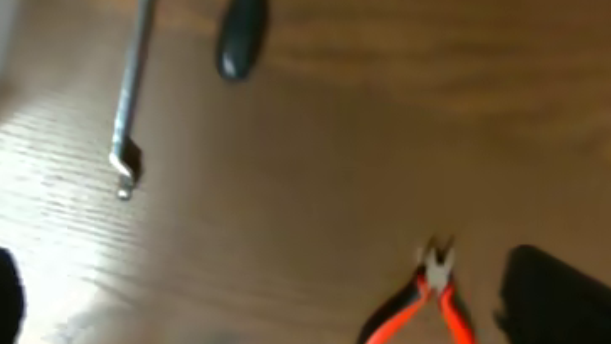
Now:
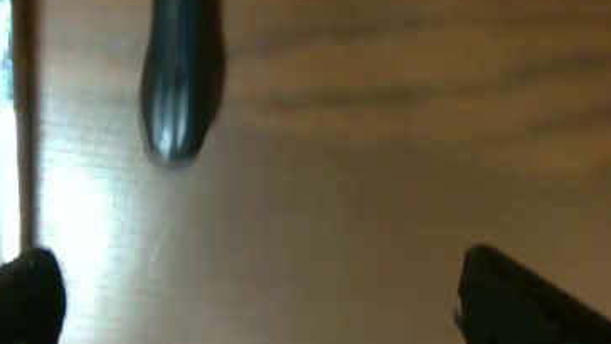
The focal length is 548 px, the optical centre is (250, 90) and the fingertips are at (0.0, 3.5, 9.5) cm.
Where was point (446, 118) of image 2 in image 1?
[392, 74]
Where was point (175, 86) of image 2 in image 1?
[240, 35]
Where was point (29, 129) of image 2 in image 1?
[143, 51]
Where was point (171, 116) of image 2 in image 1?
[234, 53]
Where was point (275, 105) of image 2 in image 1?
[294, 54]
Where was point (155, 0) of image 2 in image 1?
out of view
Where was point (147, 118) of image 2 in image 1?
[219, 53]
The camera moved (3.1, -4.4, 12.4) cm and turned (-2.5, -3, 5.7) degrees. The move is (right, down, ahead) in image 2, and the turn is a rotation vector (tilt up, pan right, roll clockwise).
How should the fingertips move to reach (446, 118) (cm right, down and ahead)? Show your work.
Match in image 1: (392, 74)
Lens distortion: small
With the camera's turn undone = (392, 74) rotated by (2.5, 3, -5.7) degrees = (420, 34)
Shift in y = 34 - 118 = -84 px
Pixels from centre = 34 - 90 = -56 px
Depth = (focal length · move down - pixels from centre · move ahead) / shift = (548 · (-4.4) - (-56) · 12.4) / (-84) = (-2411.2 - (-694.4)) / (-84) = -1716.8 / (-84) = 20.4 cm
Right of the camera = (x - centre x) · depth / focal length = (446 - 250) · 20.4 / 548 = 7.3 cm
Down from the camera = (y - centre y) · depth / focal length = (118 - 90) · 20.4 / 548 = 1.0 cm
Offset = (right, down, depth) - fingertips = (7.3, 1.0, 20.4) - (0.0, 3.5, 9.5) = (7.3, -2.5, 10.9) cm
Between the fingers? no
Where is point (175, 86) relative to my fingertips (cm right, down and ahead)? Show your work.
Match in image 1: (240, 35)
Lens distortion: small
With the camera's turn undone = (240, 35) rotated by (2.5, 3, -5.7) degrees = (262, 11)
Shift in x = 262 - 175 = 87 px
Pixels from centre = 262 - 250 = 12 px
Depth = (focal length · move right - pixels from centre · move ahead) / shift = (548 · 3.1 - 12 · 12.4) / 87 = (1698.8 - 148.8) / 87 = 1550 / 87 = 17.8 cm
Right of the camera = (x - centre x) · depth / focal length = (175 - 250) · 17.8 / 548 = -2.4 cm
Down from the camera = (y - centre y) · depth / focal length = (86 - 90) · 17.8 / 548 = -0.1 cm
Offset = (right, down, depth) - fingertips = (-2.4, -0.1, 17.8) - (0.0, 3.5, 9.5) = (-2.4, -3.6, 8.3) cm
Between the fingers? no
